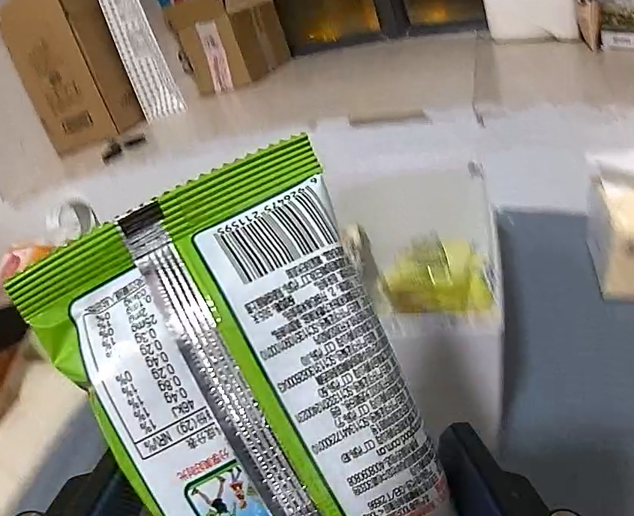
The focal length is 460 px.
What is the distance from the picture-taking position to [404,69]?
2.131ft

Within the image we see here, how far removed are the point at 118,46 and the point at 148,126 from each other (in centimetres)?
19.2

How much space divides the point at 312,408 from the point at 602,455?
0.254 metres

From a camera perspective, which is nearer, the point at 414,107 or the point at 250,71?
the point at 414,107

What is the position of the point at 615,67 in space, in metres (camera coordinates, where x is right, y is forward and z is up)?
(0.400, 0.488, 0.266)

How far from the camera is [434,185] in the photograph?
388 millimetres

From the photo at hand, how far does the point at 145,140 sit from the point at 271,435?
2.380 feet

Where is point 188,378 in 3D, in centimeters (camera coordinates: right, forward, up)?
(-2.7, 9.1, -2.5)

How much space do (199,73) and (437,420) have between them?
2.707ft

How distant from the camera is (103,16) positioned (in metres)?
0.770

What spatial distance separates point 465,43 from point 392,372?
0.791 meters

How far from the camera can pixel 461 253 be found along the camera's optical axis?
0.285m

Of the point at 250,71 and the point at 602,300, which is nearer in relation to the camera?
the point at 602,300

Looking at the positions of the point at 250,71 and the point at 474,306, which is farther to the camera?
the point at 250,71

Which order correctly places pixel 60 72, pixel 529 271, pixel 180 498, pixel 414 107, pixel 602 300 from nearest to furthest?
pixel 180 498, pixel 602 300, pixel 529 271, pixel 414 107, pixel 60 72

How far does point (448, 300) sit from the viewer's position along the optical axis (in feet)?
0.892

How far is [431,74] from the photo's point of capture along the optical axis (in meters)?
0.590

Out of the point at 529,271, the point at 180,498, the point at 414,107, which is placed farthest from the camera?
the point at 414,107

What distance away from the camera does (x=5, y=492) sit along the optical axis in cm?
62.1

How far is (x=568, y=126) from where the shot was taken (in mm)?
412

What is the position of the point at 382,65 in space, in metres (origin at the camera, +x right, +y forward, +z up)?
(0.107, 0.701, 0.313)

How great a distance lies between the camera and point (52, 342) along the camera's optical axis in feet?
0.286

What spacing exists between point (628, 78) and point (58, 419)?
3.589 ft
